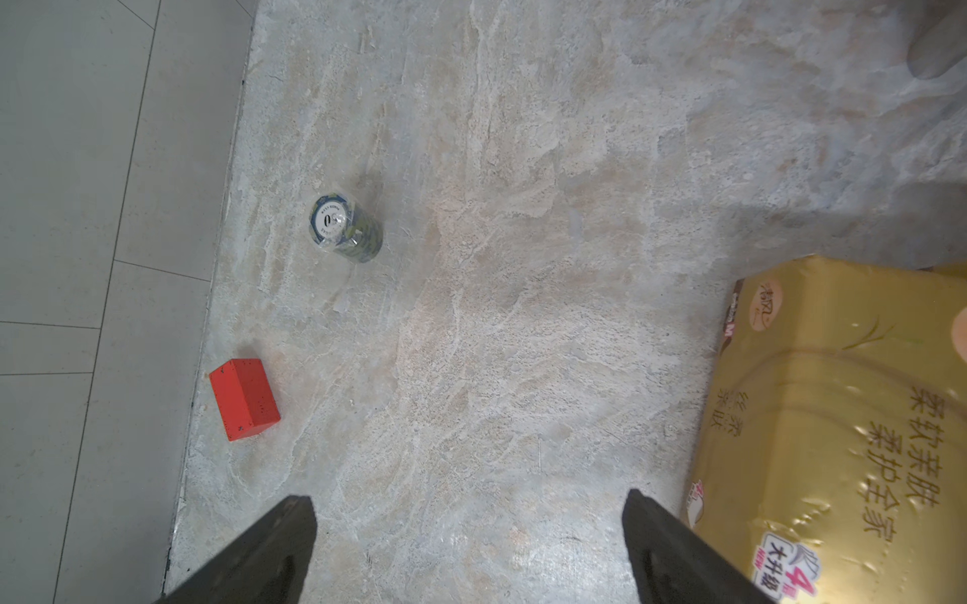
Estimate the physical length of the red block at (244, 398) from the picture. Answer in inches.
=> Estimated 2.4 inches.
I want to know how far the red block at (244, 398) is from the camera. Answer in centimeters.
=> Looks like 27.3 centimeters.
